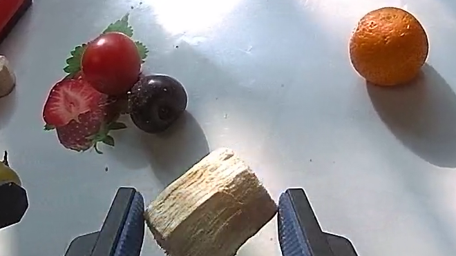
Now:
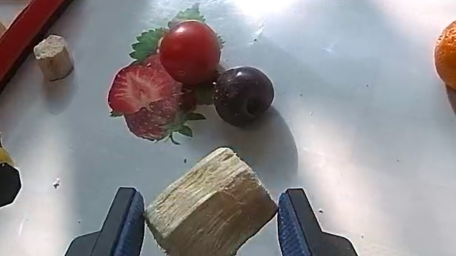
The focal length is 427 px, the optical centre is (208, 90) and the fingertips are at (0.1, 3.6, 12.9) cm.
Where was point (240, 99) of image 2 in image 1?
[150, 107]
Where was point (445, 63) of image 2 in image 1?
[357, 56]
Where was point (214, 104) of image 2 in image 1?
[129, 113]
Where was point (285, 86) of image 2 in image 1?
[201, 91]
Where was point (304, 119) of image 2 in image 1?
[218, 122]
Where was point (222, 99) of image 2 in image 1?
[133, 107]
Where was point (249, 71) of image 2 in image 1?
[161, 78]
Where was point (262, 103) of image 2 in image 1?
[174, 110]
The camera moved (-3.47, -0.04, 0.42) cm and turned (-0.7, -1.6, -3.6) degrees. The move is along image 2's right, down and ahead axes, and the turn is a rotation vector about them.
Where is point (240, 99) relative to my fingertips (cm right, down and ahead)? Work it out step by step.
Match in image 1: (150, 107)
Lens distortion: small
Without the rotation = (150, 107) rotated by (0.7, 1.6, 3.6) degrees = (161, 98)
Disparity in x = 161 − 240 = -79 px
Pixels from centre = 161 − 208 = -47 px
Depth = (focal length × move right − pixels from centre × move ahead) / disparity = (427 × (-3.47) − (-47) × 0.42) / (-79) = (-1481.69 − (-19.74)) / (-79) = -1461.95 / (-79) = 18.5 cm
Right of the camera = (x − centre x) × depth / focal length = (240 − 208) × 18.5 / 427 = 1.4 cm
Down from the camera = (y − centre y) × depth / focal length = (99 − 90) × 18.5 / 427 = 0.4 cm
From the fingertips = (right, down, depth) − fingertips = (1.4, 0.4, 18.5) − (0.1, 3.6, 12.9) = (1.3, -3.2, 5.6) cm
Between the fingers? no
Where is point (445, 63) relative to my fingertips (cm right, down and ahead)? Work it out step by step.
Match in image 1: (357, 56)
Lens distortion: too large to triangulate
Estimated depth ≈ 16.6 cm
Right of the camera ≈ 10.4 cm
Down from the camera ≈ -1.2 cm
From the fingertips = (right, down, depth) − fingertips = (10.4, -1.2, 16.6) − (0.1, 3.6, 12.9) = (10.3, -4.8, 3.7) cm
Between the fingers? no
